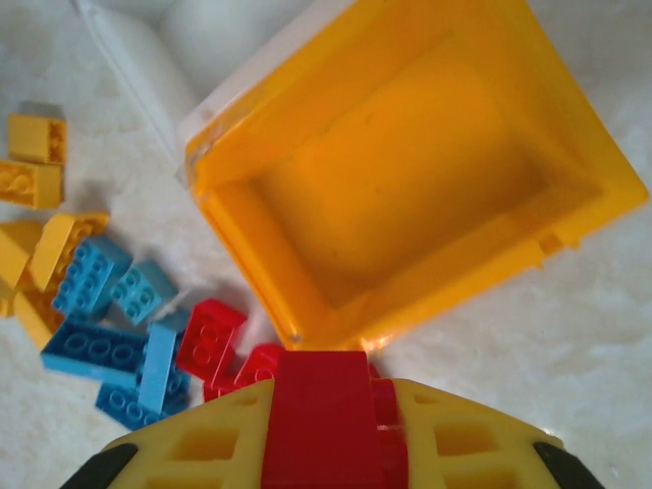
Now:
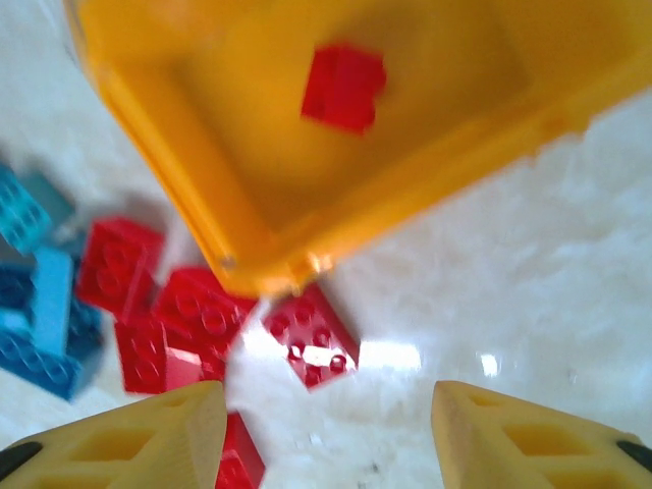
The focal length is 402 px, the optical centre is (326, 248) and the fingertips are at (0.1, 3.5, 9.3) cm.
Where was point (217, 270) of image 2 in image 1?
[287, 344]
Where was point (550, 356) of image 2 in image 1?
[591, 446]
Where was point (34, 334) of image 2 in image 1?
[139, 393]
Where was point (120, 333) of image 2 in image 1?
[207, 396]
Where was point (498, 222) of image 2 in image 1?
[535, 322]
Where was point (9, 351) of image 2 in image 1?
[118, 404]
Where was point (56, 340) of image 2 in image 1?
[157, 399]
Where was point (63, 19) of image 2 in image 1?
[181, 162]
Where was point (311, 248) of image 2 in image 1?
[363, 332]
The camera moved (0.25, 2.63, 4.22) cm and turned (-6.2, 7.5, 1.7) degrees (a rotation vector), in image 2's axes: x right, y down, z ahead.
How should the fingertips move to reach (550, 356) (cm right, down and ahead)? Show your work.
Same point in image 1: (591, 446)
Lens distortion: small
Without the rotation = (591, 446) rotated by (6.2, -7.5, -1.7) degrees = (516, 377)
Parallax in x = 516 - 550 = -34 px
Pixels from centre = 516 - 326 = 190 px
Depth = (focal length * move right - pixels from centre * move ahead) / parallax = (402 * 0.25 - 190 * 4.22) / (-34) = (100.5 - 801.8) / (-34) = -701.3 / (-34) = 20.6 cm
Right of the camera = (x - centre x) * depth / focal length = (550 - 326) * 20.6 / 402 = 11.5 cm
Down from the camera = (y - centre y) * depth / focal length = (356 - 248) * 20.6 / 402 = 5.5 cm
Offset = (right, down, depth) - fingertips = (11.5, 5.5, 20.6) - (0.1, 3.5, 9.3) = (11.4, 2.0, 11.3) cm
Is that point where the fingertips would close? no
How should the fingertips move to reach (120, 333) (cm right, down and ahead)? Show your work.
Same point in image 1: (207, 396)
Lens distortion: small
Without the rotation = (207, 396) rotated by (6.2, -7.5, -1.7) degrees = (156, 358)
Parallax in x = 156 - 120 = 36 px
Pixels from centre = 156 - 326 = -170 px
Depth = (focal length * move right - pixels from centre * move ahead) / parallax = (402 * 0.25 - (-170) * 4.22) / 36 = (100.5 - (-717.4)) / 36 = 817.9 / 36 = 22.7 cm
Right of the camera = (x - centre x) * depth / focal length = (120 - 326) * 22.7 / 402 = -11.6 cm
Down from the camera = (y - centre y) * depth / focal length = (333 - 248) * 22.7 / 402 = 4.8 cm
Offset = (right, down, depth) - fingertips = (-11.6, 4.8, 22.7) - (0.1, 3.5, 9.3) = (-11.7, 1.3, 13.4) cm
Is that point where the fingertips would close? no
